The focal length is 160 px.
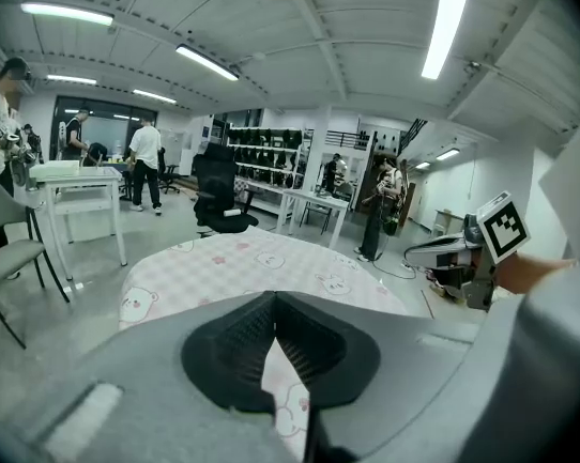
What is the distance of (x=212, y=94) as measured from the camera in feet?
10.252

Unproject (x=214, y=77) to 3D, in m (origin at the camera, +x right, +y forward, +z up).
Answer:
(-1.564, 2.319, 3.338)

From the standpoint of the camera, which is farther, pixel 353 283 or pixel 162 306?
pixel 353 283

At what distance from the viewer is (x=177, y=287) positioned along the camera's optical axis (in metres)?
0.256

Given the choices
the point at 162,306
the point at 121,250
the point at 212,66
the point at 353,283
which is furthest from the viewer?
the point at 212,66

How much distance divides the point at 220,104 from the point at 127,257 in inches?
193.83

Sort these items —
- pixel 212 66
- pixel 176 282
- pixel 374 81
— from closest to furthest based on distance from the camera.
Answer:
pixel 176 282, pixel 212 66, pixel 374 81

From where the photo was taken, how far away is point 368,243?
7.930 feet

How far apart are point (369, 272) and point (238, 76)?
3.736 meters

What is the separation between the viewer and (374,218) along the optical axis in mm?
2388

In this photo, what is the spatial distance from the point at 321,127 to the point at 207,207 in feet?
9.536

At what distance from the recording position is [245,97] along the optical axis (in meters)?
3.333

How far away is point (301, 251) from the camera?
543 millimetres

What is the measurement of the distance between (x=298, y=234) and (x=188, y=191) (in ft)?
10.865

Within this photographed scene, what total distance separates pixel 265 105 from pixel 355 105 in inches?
88.10

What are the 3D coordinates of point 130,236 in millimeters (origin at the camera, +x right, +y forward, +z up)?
(-1861, 1371, -122)

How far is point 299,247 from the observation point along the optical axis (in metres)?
0.572

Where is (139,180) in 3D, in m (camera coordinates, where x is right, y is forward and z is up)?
(-2.415, 1.858, 0.776)

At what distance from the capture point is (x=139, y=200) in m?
2.013

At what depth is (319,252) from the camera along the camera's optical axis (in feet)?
1.867

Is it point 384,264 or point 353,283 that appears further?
point 384,264

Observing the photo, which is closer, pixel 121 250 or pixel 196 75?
pixel 121 250

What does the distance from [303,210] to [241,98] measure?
138.77 inches
